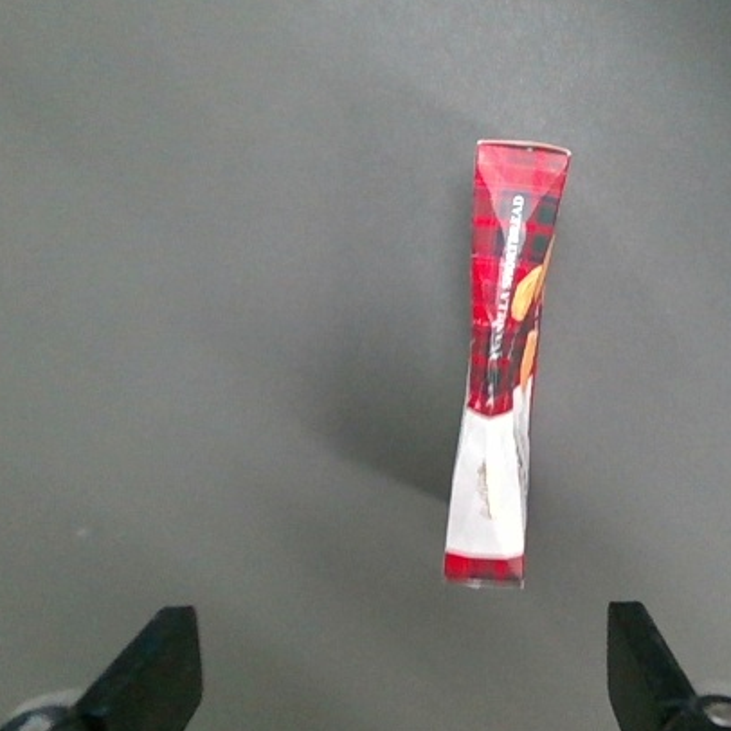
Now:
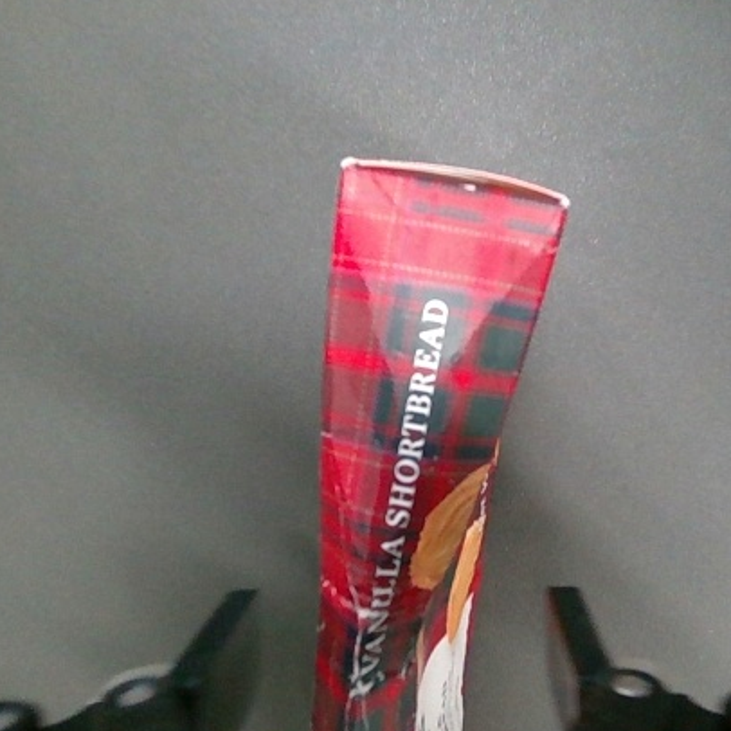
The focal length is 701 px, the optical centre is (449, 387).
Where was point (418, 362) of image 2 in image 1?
[512, 221]
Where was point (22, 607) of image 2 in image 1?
[278, 401]
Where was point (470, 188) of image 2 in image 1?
[530, 149]
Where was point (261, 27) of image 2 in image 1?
[404, 66]
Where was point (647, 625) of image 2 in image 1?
[632, 395]
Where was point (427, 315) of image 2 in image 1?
[515, 202]
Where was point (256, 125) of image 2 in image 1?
[403, 120]
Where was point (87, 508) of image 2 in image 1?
[313, 342]
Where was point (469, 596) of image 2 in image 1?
[530, 377]
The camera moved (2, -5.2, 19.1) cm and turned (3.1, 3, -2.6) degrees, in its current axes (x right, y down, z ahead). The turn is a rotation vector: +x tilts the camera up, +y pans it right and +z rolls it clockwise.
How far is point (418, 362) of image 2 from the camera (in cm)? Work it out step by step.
In image 1: (512, 221)
Lens distortion: small
Corrected for the turn = (512, 221) rotated by (-3.1, -3, 2.6) degrees = (481, 263)
Shift in y = 263 - 362 = -99 px
Pixels from centre = 263 - 387 = -124 px
Depth = (focal length · move down - pixels from centre · move ahead) / shift = (701 · (-5.2) - (-124) · 19.1) / (-99) = (-3645.2 - (-2368.4)) / (-99) = -1276.8 / (-99) = 12.9 cm
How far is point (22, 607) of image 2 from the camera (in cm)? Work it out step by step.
In image 1: (278, 401)
Lens distortion: small
Corrected for the turn = (278, 401) rotated by (-3.1, -3, 2.6) degrees = (237, 431)
Shift in x = 237 - 22 = 215 px
Pixels from centre = 237 - 449 = -212 px
Depth = (focal length · move right - pixels from centre · move ahead) / shift = (701 · 2 - (-212) · 19.1) / 215 = (1402 - (-4049.2)) / 215 = 5451.2 / 215 = 25.4 cm
